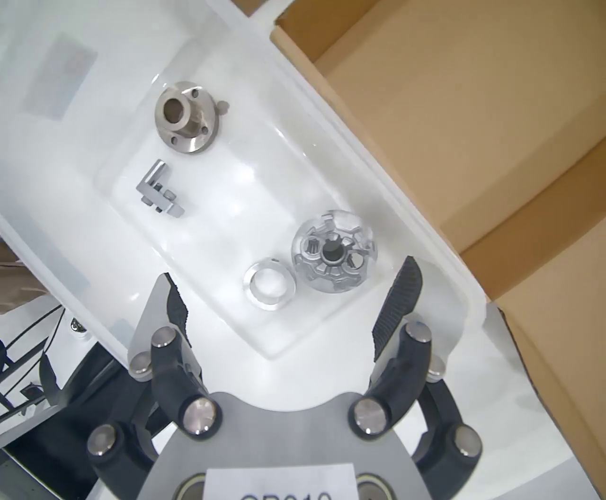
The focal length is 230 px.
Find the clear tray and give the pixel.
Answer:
(374, 175)

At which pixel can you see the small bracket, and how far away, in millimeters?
(158,189), 213 millimeters

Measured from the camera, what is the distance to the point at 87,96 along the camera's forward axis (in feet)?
0.653

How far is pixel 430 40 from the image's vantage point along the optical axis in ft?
0.535

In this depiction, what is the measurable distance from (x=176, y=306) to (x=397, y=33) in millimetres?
241

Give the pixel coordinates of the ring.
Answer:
[269,285]

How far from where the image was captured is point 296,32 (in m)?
0.132

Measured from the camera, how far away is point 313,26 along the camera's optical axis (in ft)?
0.454

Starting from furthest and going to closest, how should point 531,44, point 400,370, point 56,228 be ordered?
point 56,228, point 531,44, point 400,370

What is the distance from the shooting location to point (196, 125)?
7.41 inches

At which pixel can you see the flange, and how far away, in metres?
[185, 117], 0.182 metres

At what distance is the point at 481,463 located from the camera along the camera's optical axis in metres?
0.238

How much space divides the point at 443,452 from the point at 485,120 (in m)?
0.216

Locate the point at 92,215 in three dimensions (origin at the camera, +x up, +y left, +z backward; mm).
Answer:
(38, 226, -229)

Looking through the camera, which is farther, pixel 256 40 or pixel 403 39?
pixel 403 39

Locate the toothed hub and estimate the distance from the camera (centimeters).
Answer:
[335,258], 16.8 centimeters

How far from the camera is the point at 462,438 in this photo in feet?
0.214

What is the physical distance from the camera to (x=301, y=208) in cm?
20.5

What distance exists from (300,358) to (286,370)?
0.073 feet

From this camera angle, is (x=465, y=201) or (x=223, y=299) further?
(x=223, y=299)

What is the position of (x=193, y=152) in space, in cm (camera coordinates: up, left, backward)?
(8.6, 9.8, -19.7)

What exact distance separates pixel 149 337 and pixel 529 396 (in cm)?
32.7
